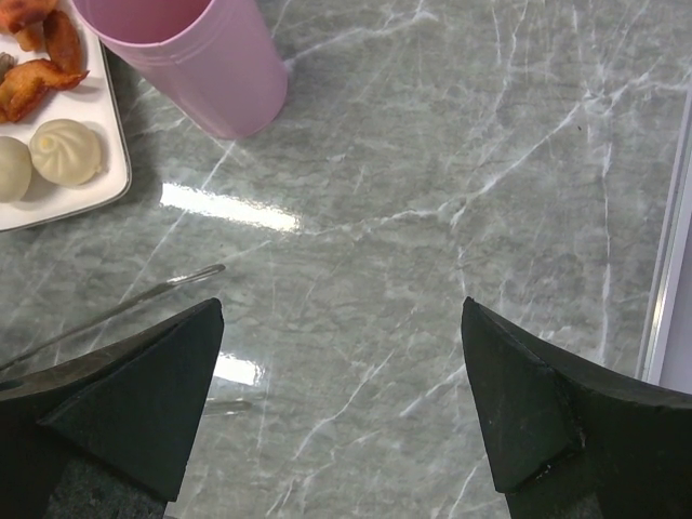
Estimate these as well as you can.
- fingertip advance needed to reach the pink cup: 193 mm
- fingertips to the food @ (63,146): 352 mm
- sideways alignment to the pink cup: Left: 92 mm
